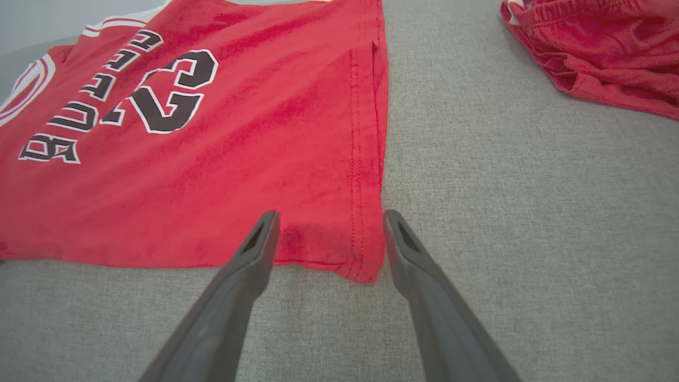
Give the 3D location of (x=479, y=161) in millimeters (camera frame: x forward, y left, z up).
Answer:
(160, -86, 18)

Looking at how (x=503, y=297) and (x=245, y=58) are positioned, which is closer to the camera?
(x=503, y=297)

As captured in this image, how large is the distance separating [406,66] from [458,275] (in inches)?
6.42

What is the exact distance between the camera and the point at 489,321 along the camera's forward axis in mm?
122

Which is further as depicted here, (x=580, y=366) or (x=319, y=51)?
(x=319, y=51)

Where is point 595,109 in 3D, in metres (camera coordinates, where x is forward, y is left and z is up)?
(0.173, -0.178, 0.056)

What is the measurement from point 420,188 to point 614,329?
112 millimetres

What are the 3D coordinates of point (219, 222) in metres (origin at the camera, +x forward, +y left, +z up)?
(0.154, 0.071, -0.019)

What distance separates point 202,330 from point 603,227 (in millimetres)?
191

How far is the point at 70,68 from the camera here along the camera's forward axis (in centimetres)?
26.5

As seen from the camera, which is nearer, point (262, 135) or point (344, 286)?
point (344, 286)

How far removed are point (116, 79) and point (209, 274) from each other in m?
0.202

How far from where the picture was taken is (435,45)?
0.223m

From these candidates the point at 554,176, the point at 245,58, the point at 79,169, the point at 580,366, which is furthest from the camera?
the point at 245,58

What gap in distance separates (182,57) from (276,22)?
3.74 inches

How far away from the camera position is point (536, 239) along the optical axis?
0.448 ft

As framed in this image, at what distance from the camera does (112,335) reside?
0.137m

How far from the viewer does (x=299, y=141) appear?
17.6 cm

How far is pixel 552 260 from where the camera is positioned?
0.131 metres

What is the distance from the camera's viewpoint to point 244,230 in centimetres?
14.9

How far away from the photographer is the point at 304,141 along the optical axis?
0.176m

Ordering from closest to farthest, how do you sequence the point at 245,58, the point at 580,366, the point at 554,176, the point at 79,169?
the point at 580,366, the point at 554,176, the point at 79,169, the point at 245,58
